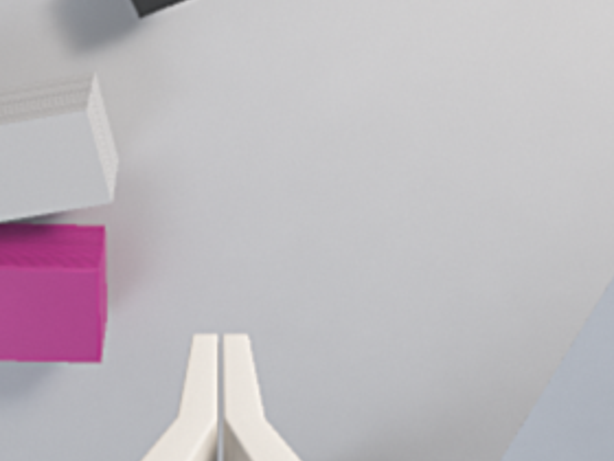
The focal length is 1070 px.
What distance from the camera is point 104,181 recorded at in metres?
0.473

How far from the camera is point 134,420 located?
0.603 metres

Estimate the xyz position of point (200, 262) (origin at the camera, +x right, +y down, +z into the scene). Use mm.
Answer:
(-55, 16, 549)

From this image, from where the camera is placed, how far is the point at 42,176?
0.469m

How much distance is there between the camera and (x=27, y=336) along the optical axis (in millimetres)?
515

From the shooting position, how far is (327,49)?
0.491 meters

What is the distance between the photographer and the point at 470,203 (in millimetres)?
542

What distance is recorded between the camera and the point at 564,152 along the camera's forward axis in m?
0.531

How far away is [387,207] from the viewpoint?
1.771 ft

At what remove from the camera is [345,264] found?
0.556 meters
